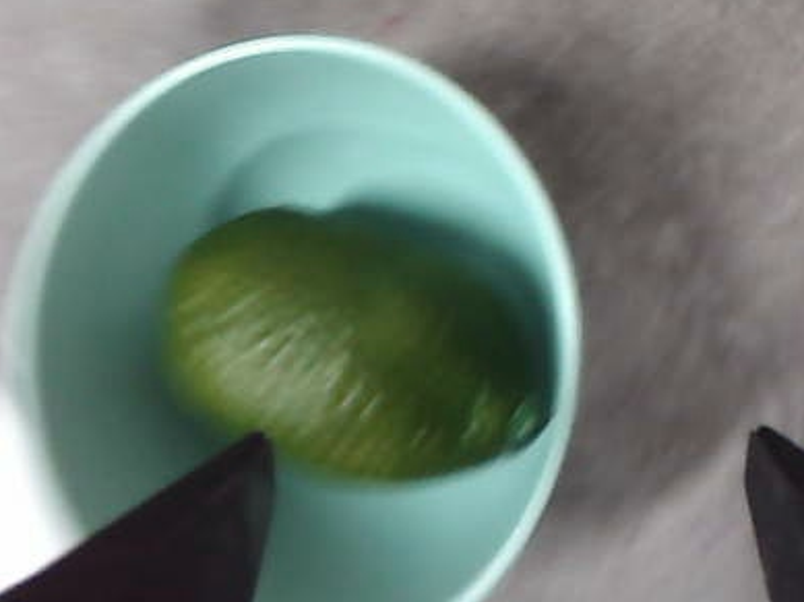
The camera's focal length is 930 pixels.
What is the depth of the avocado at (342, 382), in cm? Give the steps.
Real size ~ 4.9 cm
Edges: (305, 467), (403, 245)
Size in the image = sqrt((403 - 305)**2 + (467 - 245)**2) = 243 px
Distance from the camera = focal length * real size / size in the image = 930 * 4.9 / 243 = 18.8 cm
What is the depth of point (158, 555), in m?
0.090
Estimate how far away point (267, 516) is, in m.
0.121
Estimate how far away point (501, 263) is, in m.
0.214
